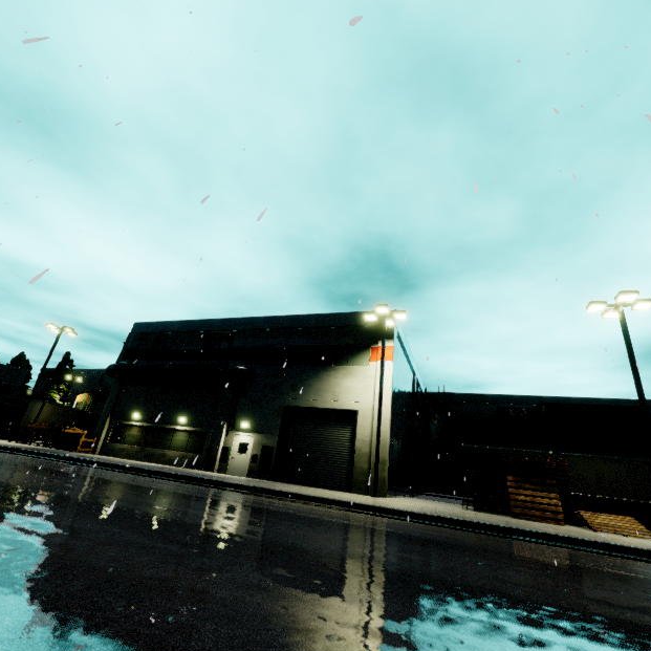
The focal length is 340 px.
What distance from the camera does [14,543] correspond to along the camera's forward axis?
4127 mm

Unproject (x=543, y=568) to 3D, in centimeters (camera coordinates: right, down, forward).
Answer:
(424, 477, 641)

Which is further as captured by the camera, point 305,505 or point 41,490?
point 305,505

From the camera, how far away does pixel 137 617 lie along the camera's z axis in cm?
271

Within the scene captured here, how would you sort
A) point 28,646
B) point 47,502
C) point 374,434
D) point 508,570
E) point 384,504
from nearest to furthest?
point 28,646, point 508,570, point 47,502, point 384,504, point 374,434

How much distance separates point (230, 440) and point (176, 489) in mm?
10333

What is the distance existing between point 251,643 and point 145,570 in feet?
6.32

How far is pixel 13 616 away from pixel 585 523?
17895 millimetres

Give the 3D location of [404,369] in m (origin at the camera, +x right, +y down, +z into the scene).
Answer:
(6.10, 3.58, 25.81)

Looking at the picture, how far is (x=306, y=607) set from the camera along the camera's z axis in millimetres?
3303

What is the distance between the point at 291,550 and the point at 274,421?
1662 cm

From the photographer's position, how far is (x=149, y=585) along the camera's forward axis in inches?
133

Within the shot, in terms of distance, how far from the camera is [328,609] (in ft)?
10.9

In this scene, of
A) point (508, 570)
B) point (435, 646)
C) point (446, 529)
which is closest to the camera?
point (435, 646)

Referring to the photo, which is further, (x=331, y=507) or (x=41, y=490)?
(x=331, y=507)

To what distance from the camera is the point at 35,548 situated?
13.2 ft

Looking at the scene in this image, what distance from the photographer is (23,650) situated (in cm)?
214

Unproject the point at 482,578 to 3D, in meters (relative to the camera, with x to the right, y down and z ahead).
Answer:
(2.47, 4.00, 5.19)

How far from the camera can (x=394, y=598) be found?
152 inches

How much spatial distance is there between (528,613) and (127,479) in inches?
547

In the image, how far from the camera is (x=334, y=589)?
12.8 ft

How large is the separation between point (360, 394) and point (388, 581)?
15975 mm

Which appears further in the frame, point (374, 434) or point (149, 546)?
point (374, 434)
